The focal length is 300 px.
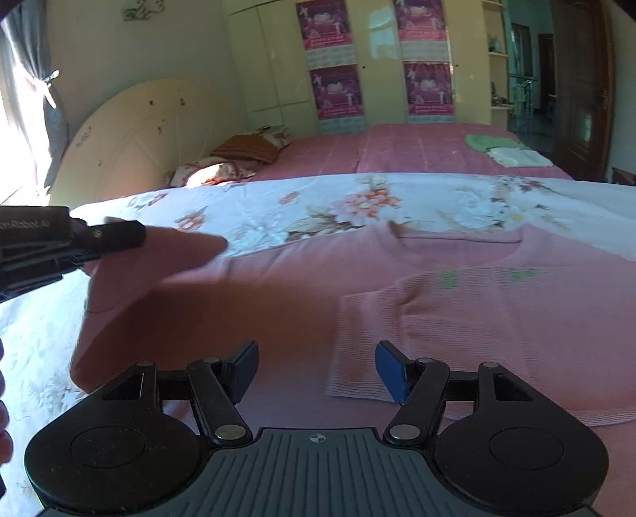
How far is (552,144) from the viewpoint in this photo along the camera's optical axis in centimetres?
261.9

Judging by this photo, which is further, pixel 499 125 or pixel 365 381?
pixel 499 125

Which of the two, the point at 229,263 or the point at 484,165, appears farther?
the point at 484,165

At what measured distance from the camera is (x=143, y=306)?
1.009 feet

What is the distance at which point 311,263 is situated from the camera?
0.314 m

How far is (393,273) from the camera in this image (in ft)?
0.921

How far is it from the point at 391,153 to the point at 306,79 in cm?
141.0

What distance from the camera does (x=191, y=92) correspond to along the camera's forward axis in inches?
58.33

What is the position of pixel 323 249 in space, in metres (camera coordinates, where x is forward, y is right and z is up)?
(0.329, 0.006, 0.029)

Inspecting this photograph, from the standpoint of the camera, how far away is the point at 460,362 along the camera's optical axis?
7.63 inches

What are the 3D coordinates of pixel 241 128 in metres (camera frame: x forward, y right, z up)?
(2.170, -0.631, 1.200)

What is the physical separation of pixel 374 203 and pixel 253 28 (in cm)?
243.9

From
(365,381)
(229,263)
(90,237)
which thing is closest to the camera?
(90,237)

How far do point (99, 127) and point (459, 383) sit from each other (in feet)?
4.734

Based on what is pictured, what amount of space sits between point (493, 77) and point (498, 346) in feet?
9.500

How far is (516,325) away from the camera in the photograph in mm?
204

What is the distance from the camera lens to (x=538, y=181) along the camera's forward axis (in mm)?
376

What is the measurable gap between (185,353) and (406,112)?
2.467 meters

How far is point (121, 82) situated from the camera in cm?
100.2

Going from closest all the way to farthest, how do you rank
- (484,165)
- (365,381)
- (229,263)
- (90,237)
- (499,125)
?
(90,237), (365,381), (229,263), (484,165), (499,125)

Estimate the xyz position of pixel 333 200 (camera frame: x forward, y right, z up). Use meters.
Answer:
(0.425, 0.022, 0.109)

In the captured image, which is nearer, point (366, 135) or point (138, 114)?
point (138, 114)

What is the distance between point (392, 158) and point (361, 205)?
2.966ft
